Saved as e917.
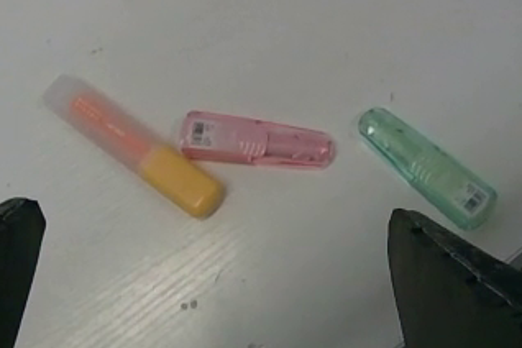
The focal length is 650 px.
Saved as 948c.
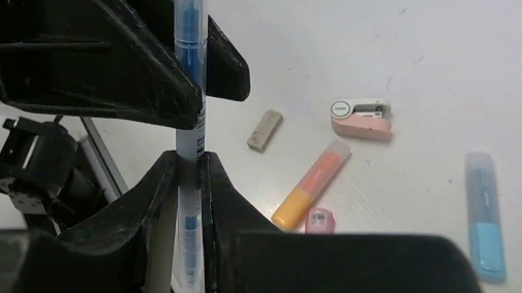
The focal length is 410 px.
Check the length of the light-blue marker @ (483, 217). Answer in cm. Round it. 12 cm
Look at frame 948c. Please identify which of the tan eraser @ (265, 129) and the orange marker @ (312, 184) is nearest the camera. the orange marker
